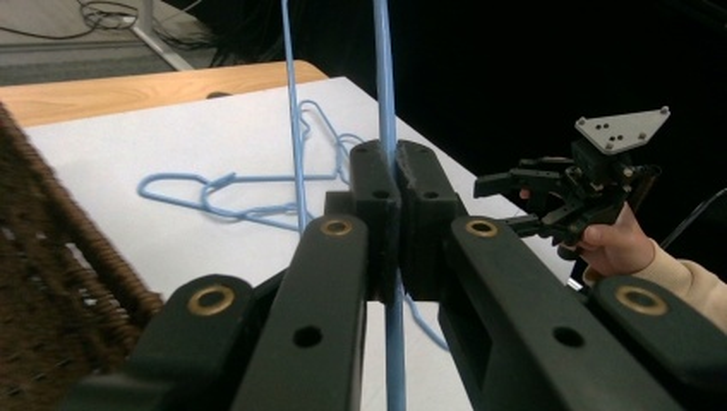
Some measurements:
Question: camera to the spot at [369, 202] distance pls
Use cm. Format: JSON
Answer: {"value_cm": 8.8}

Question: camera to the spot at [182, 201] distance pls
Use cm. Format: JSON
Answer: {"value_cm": 35.1}

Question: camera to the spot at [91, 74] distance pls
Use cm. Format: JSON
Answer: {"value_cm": 141.1}

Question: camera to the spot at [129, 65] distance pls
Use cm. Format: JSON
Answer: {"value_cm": 153.9}

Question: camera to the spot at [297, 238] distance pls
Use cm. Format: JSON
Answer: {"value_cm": 37.6}

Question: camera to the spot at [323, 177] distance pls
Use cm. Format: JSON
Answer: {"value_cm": 45.9}

